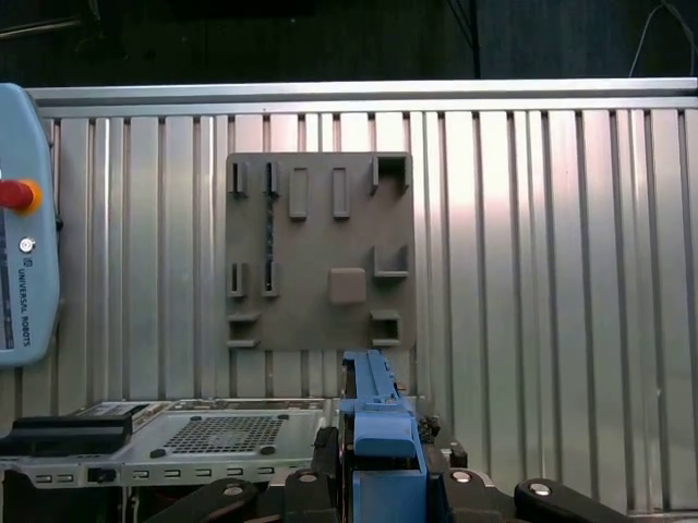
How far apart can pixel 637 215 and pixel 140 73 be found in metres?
1.39

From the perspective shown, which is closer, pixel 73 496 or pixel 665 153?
pixel 73 496

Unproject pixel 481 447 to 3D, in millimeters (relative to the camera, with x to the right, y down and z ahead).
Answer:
(146, 200, 473)

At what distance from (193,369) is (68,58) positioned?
4.392 feet

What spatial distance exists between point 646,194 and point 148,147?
566 mm

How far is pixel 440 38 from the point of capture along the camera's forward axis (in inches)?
52.46

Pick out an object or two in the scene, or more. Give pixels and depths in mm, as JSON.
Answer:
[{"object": "teach pendant", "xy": [22, 218], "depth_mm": 436}]

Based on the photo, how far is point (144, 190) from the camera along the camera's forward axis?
1.576ft

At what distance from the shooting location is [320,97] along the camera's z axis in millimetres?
488

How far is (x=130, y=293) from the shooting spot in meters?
0.48

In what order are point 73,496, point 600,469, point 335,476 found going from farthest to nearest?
point 600,469, point 73,496, point 335,476

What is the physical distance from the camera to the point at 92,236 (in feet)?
1.57

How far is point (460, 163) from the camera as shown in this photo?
48.6 cm

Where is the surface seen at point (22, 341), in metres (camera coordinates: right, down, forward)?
(-0.333, 0.077, 0.435)

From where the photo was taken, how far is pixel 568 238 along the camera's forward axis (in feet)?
1.58

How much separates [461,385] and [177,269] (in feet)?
1.11

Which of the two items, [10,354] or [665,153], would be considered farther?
[665,153]

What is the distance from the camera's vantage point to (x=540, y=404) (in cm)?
47.6
